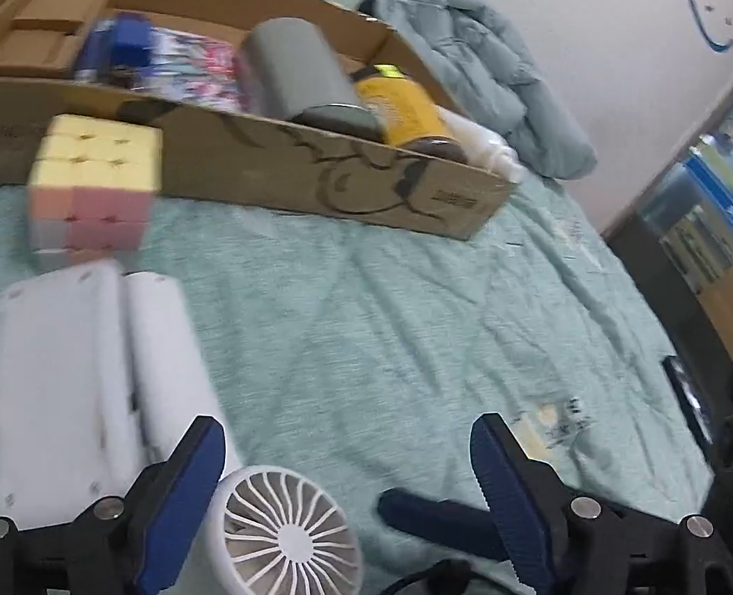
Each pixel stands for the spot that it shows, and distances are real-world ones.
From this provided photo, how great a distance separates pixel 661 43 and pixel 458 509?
218.7 centimetres

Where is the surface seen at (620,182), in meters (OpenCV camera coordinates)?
(1.537, -0.697, 2.189)

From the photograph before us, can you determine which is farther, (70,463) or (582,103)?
(582,103)

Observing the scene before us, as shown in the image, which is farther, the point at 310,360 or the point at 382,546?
the point at 310,360

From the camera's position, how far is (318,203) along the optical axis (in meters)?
0.322

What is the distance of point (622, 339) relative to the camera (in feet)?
1.571

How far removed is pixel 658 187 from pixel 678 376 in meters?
2.394

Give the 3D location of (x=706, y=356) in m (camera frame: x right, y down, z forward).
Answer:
(2.133, 0.352, 2.033)

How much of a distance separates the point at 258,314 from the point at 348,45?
1.715 ft

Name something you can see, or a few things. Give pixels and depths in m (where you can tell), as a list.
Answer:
- cardboard box (279, 159): 0.272 m
- grey-blue jacket (481, 62): 0.679 m
- pastel puzzle cube (94, 180): 0.165 m
- small white fan (279, 556)
- grey cylinder (306, 76): 0.283 m
- yellow jar (404, 110): 0.331 m

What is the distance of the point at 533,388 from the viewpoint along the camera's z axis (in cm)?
32.4

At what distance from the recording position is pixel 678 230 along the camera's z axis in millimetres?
2218

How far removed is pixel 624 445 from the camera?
35.5cm

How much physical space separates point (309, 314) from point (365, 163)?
119 mm

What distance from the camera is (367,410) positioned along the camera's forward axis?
24.0 cm

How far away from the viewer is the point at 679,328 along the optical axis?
2210 mm

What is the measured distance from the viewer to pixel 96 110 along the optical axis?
192 mm

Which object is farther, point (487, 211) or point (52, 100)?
point (487, 211)
